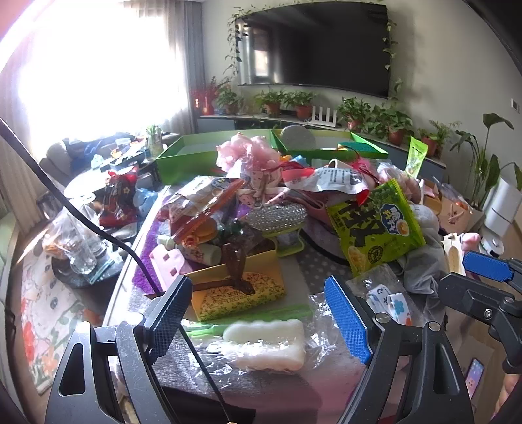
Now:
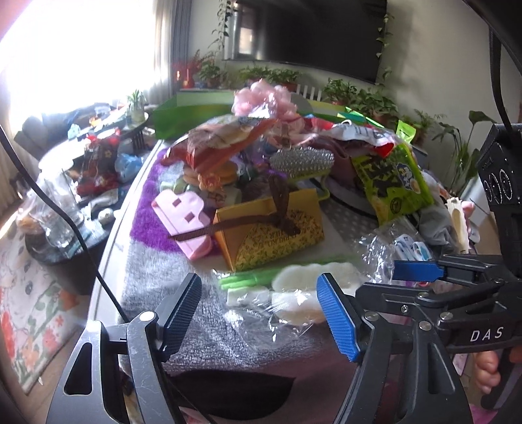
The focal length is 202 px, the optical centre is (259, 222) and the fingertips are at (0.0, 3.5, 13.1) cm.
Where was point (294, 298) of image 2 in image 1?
[237, 349]
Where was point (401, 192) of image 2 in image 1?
[382, 239]
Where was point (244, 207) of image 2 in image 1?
[204, 273]
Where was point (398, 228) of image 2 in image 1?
[374, 279]
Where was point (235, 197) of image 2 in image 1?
[211, 254]
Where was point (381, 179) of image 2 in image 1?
[359, 228]
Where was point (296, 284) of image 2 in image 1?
[239, 338]
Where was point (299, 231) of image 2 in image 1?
[257, 290]
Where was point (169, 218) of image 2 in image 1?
[160, 270]
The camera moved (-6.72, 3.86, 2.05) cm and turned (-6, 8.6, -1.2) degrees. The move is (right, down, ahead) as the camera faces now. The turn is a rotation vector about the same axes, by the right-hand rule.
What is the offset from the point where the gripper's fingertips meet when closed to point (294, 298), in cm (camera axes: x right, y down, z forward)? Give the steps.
In image 1: (237, 349)
Lens distortion: significant, but it mostly cancels in the depth
Corrected for the turn = (237, 349) rotated by (6, -8.6, 1.2) degrees = (205, 323)
Parallax in x = 205 − 294 = -89 px
Pixels from centre = 205 − 259 = -54 px
Depth = (focal length × move right − pixels from centre × move ahead) ÷ parallax = (202 × (-6.72) − (-54) × 2.05) ÷ (-89) = (-1357.44 − (-110.7)) ÷ (-89) = -1246.74 ÷ (-89) = 14.0 cm
Right of the camera ≈ 2.5 cm
Down from the camera ≈ 5.5 cm
Offset = (right, down, depth) − fingertips = (2.5, 5.5, 14.0) − (0.0, 3.5, 13.1) = (2.5, 2.0, 0.9) cm
If I closed now, would that point be between the fingertips? no
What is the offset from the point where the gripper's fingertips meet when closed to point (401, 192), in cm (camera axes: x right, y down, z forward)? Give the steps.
In image 1: (382, 239)
Lens distortion: too large to triangulate
Estimated depth ≈ 21.0 cm
Right of the camera ≈ 18.2 cm
Down from the camera ≈ -3.9 cm
Offset = (right, down, depth) − fingertips = (18.2, -3.9, 21.0) − (0.0, 3.5, 13.1) = (18.2, -7.4, 7.9) cm
If I closed now, would that point be between the fingertips? no
